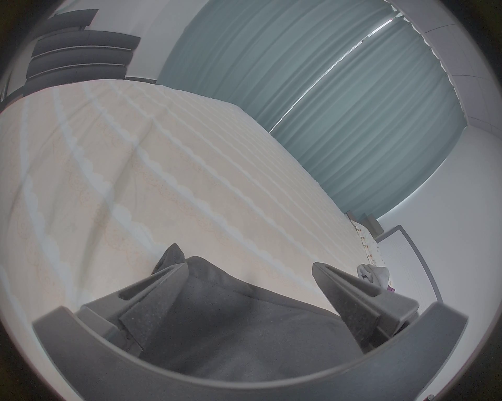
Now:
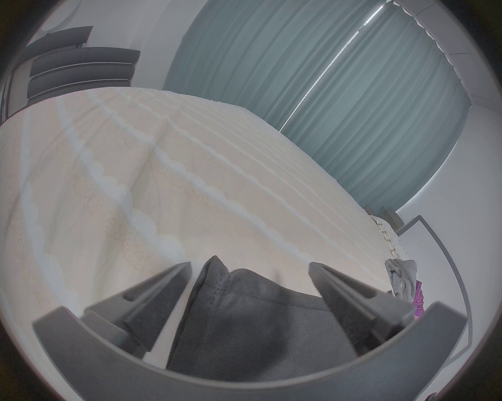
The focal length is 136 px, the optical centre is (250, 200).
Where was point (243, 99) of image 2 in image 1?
[237, 97]
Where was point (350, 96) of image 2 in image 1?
[343, 104]
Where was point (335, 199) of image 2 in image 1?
[312, 203]
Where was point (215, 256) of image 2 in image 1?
[175, 243]
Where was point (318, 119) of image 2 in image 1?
[308, 124]
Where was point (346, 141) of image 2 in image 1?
[333, 148]
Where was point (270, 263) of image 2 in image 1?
[225, 255]
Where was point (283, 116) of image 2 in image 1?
[275, 116]
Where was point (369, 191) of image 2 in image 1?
[352, 198]
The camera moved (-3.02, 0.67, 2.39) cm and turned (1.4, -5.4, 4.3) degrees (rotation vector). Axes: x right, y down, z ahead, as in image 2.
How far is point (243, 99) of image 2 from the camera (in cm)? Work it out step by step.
In image 1: (237, 97)
Lens distortion: too large to triangulate
Depth by eye ≈ 118.2 cm
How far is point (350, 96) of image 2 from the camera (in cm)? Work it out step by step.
In image 1: (343, 104)
Lens distortion: too large to triangulate
Depth by eye ≈ 84.9 cm
